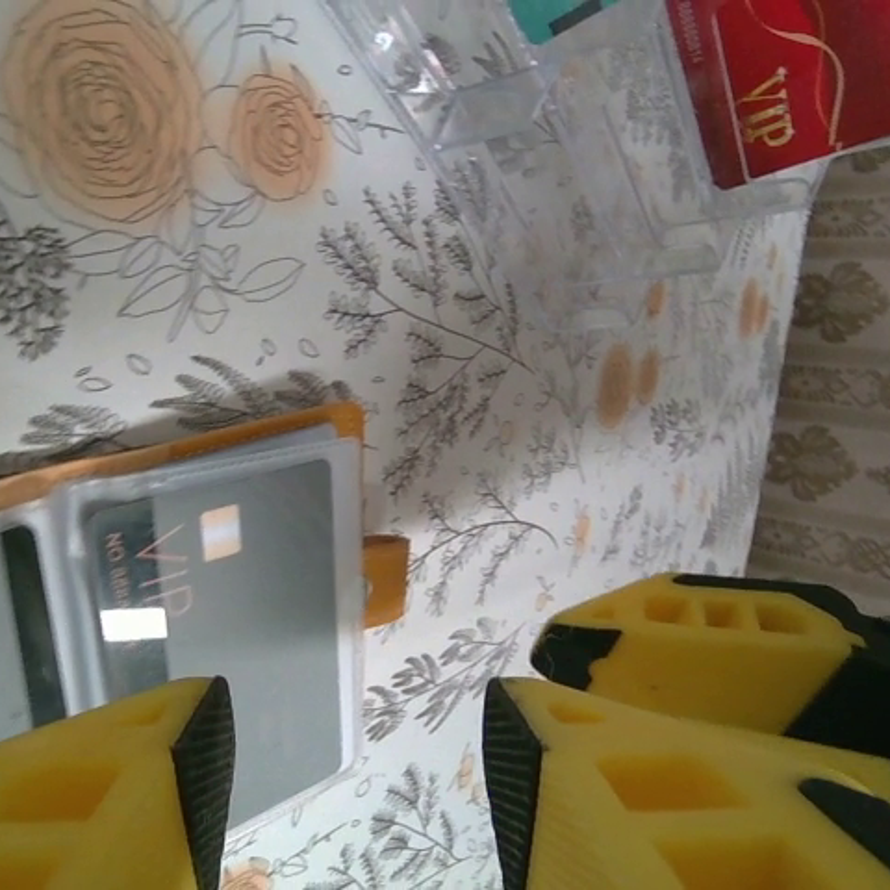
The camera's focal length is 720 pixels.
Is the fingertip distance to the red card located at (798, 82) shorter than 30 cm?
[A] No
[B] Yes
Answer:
[B] Yes
